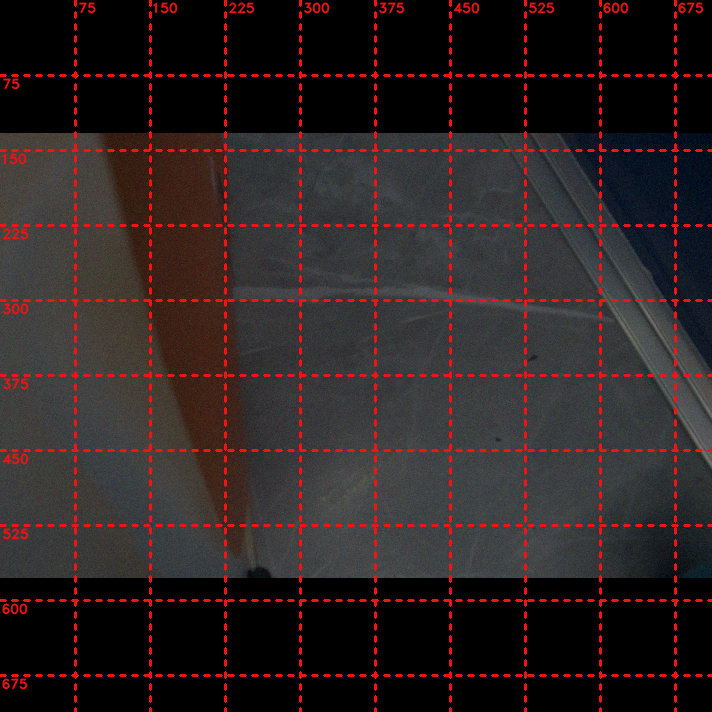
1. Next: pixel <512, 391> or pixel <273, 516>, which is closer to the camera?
Pixel <273, 516>
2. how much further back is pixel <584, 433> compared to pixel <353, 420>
2.6 cm
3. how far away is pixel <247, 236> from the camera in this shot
14.9 cm
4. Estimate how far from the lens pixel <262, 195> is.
15.1 cm
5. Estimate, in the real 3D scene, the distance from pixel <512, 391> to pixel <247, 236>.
11.2 cm
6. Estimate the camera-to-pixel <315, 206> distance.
15.7 cm
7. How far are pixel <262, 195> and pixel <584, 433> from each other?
14.5 cm
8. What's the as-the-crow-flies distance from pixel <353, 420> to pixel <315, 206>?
7.5 cm
